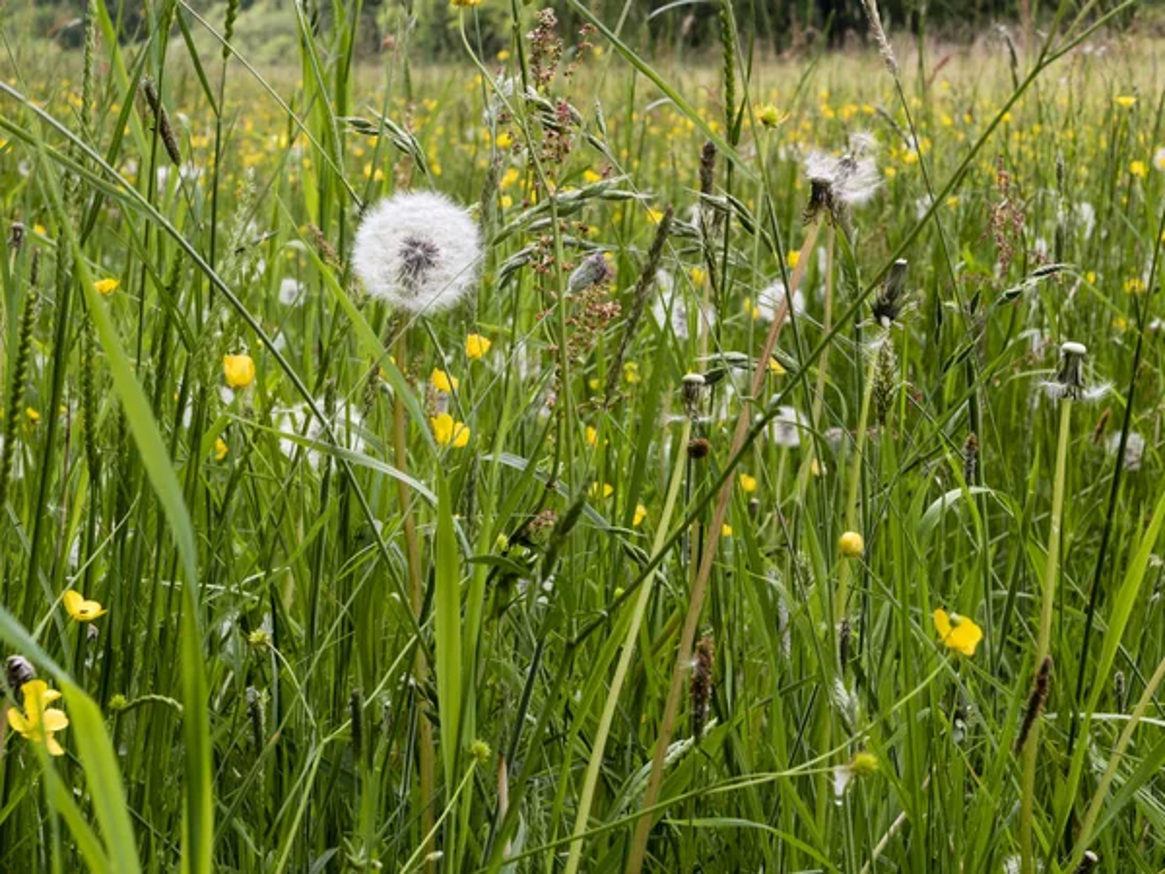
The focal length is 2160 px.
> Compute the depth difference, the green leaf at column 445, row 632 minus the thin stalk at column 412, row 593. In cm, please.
-11.4 centimetres
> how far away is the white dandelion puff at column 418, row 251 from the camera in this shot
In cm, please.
82.4 centimetres
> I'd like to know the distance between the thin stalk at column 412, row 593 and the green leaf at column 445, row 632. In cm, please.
11.6 centimetres
